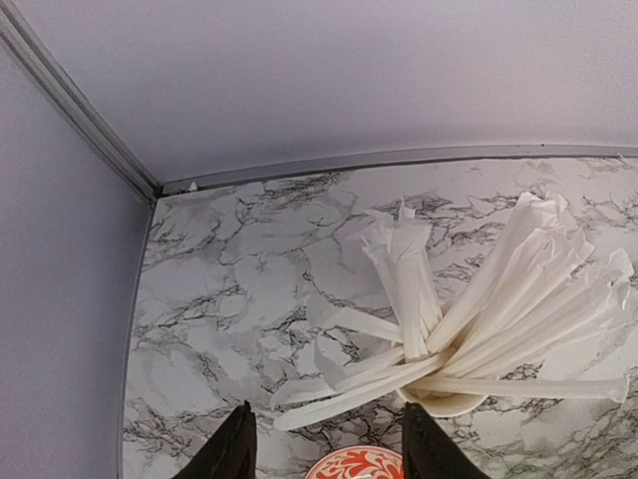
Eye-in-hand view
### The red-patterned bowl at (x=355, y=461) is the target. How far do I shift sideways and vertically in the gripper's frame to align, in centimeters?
2.7 centimetres to the right, then 21.4 centimetres down

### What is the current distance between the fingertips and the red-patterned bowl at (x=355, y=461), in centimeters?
24.0 centimetres

